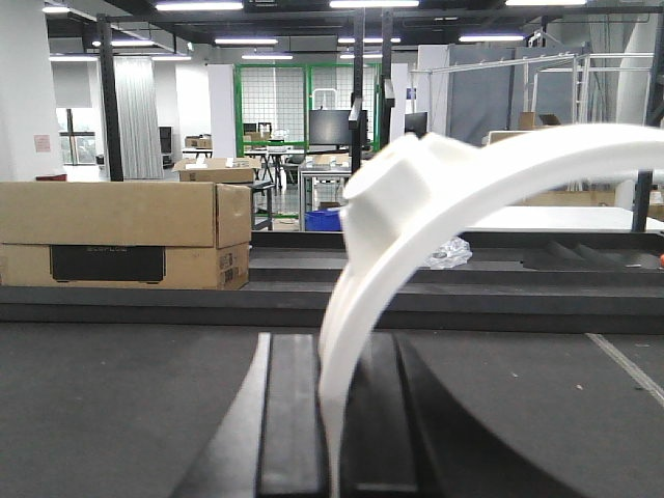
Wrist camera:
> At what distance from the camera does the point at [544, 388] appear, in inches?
Looking through the camera, the point at [544, 388] is about 32.1in away.
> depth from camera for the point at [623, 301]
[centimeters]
The distance from the camera to the point at [623, 301] is 97.7cm.
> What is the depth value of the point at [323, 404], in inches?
From the viewpoint of this photo, the point at [323, 404] is 3.3in away.
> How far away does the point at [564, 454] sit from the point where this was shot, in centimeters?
The camera is separated from the point at [564, 454] by 65.7cm.
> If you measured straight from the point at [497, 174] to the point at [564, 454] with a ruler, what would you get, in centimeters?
The straight-line distance between the point at [497, 174] and the point at [564, 454] is 70.5cm.
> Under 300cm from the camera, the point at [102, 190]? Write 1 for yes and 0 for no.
1
